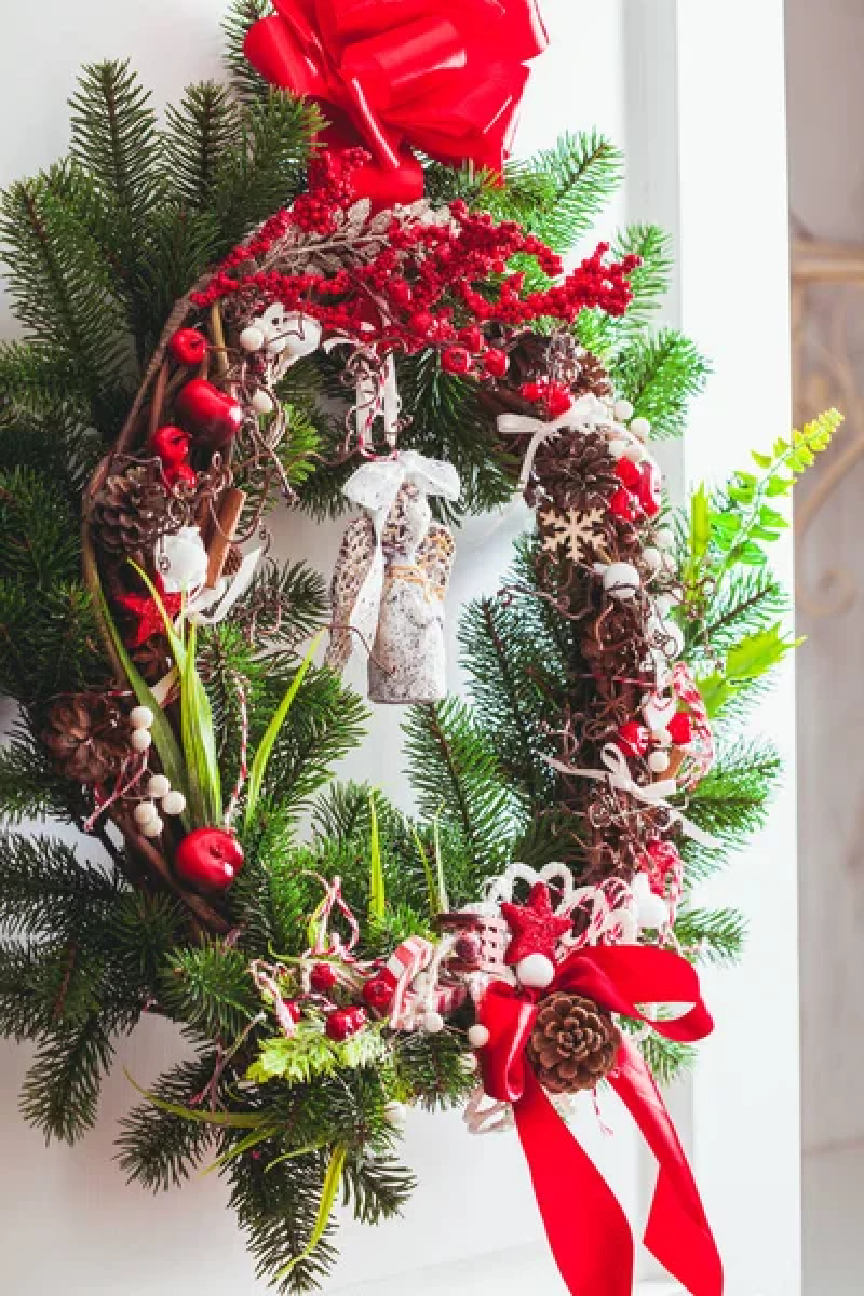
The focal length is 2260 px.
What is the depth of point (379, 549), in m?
1.130
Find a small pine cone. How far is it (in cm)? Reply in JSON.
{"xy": [571, 1044], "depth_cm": 105.8}
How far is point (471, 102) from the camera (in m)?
1.204
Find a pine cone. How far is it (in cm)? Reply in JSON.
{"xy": [137, 508], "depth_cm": 107.2}
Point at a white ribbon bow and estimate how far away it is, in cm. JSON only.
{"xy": [636, 789], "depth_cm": 116.3}
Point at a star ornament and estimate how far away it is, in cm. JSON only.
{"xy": [534, 925], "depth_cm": 110.2}
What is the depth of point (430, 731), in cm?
120.3
